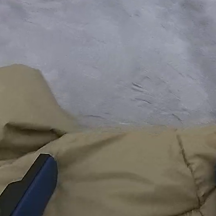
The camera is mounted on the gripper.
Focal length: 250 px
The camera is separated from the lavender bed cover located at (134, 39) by 235 mm.
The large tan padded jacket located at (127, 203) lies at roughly 123 mm from the camera.
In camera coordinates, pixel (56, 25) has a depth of 258 mm.
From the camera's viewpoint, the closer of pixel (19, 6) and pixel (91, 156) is pixel (91, 156).
